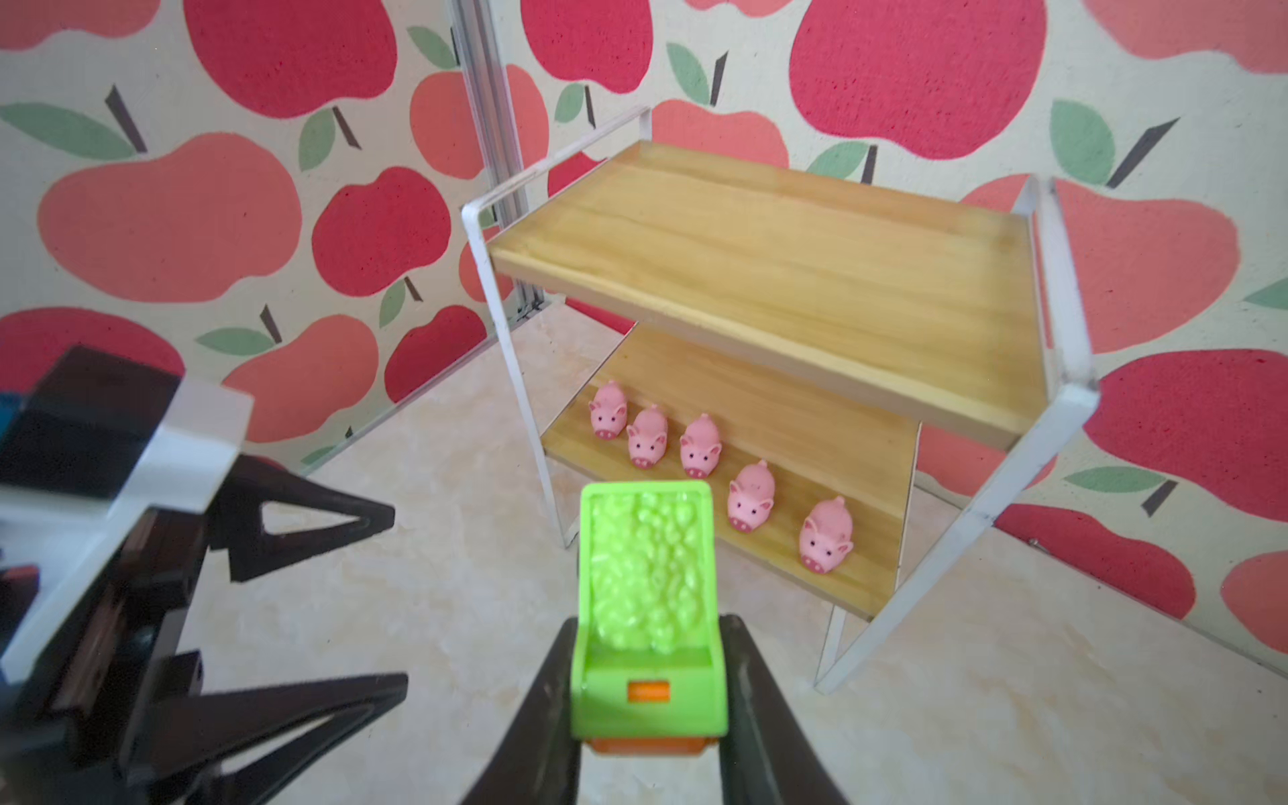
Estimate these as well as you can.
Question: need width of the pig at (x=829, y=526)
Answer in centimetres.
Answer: 3.4 cm

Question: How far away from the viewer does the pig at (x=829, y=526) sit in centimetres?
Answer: 30.8 cm

